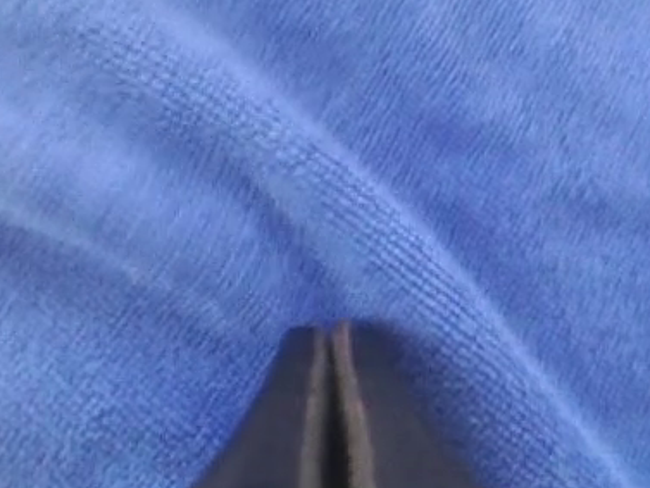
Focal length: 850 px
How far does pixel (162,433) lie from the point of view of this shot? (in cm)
11
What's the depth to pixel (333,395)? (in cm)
10
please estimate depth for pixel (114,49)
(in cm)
11
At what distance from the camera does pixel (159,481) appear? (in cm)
11
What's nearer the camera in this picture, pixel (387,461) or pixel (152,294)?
pixel (387,461)
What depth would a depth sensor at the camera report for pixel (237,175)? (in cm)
11
